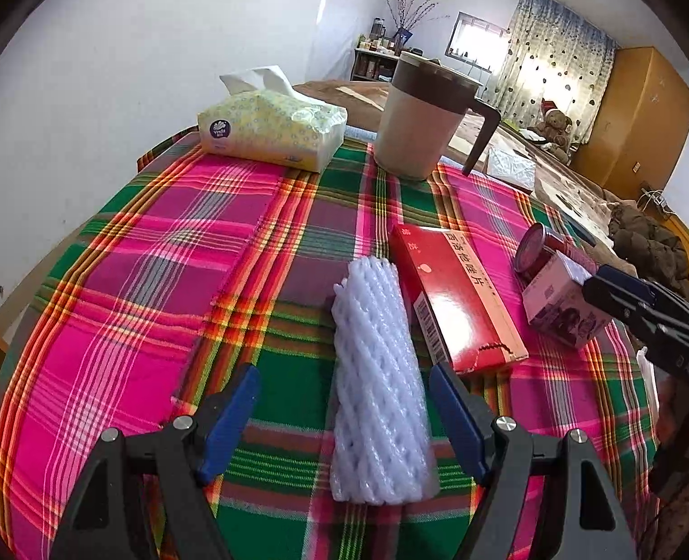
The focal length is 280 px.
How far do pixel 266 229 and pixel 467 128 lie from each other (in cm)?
107.9

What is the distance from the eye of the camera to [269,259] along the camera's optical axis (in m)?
0.164

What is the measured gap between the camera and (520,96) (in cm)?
169.3

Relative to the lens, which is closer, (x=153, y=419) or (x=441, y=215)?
(x=153, y=419)

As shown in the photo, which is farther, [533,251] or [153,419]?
[533,251]

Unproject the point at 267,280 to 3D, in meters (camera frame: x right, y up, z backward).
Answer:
(-0.043, 0.000, -0.153)

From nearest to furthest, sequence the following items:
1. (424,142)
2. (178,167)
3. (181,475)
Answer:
1. (181,475)
2. (178,167)
3. (424,142)

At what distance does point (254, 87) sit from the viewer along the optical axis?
222 mm

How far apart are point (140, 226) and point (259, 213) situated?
9.2cm

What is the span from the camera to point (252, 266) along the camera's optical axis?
15.7 centimetres

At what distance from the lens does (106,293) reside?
120 millimetres

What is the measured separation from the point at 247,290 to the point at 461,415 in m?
0.120

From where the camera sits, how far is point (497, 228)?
10.41 inches

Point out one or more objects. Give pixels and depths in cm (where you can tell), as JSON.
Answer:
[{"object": "lidded brown-and-beige mug", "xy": [424, 117], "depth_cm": 23.1}, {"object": "red can", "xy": [542, 248], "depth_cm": 18.2}, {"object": "purple carton", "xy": [563, 307], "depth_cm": 15.0}, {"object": "red medicine box", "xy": [455, 298], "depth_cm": 15.1}, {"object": "white foam net sleeve", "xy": [376, 379]}, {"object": "tissue pack", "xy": [275, 125], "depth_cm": 21.6}]

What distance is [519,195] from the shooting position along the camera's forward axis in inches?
13.11

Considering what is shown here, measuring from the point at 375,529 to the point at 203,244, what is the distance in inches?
7.10

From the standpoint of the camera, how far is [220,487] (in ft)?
0.261

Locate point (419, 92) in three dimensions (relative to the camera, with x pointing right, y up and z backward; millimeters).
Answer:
(70, 178, -212)
